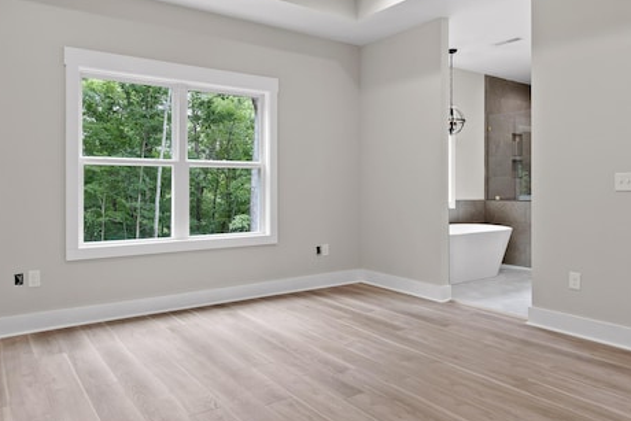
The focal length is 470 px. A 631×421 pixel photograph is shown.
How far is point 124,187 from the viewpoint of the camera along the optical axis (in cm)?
396

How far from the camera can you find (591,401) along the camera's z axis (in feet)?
8.44

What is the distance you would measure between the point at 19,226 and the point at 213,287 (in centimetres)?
171

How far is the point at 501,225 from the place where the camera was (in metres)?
7.08

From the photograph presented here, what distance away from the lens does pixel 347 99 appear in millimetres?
5349

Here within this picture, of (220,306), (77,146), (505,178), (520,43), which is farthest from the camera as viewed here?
(505,178)

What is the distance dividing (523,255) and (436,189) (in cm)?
277

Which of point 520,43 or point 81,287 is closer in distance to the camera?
point 81,287

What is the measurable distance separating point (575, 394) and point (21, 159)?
12.6ft

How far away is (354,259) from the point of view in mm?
5491

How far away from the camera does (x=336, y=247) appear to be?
5.32 meters

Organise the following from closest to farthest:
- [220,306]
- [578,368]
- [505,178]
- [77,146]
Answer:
1. [578,368]
2. [77,146]
3. [220,306]
4. [505,178]

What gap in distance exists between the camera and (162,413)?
2.32m

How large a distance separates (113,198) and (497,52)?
16.5ft

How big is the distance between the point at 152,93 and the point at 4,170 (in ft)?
4.42

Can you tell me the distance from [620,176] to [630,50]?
0.86 m

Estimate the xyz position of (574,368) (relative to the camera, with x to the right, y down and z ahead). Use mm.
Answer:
(1550, 944, 3019)

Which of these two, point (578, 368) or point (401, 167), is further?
point (401, 167)

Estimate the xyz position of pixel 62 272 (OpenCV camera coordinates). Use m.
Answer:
(-1.96, 0.48, 3.59)

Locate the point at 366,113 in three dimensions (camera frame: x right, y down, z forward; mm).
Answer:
(576, -1110, 5371)

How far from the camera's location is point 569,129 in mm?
3651

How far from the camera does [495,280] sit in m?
5.87

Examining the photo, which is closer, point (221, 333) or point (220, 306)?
point (221, 333)
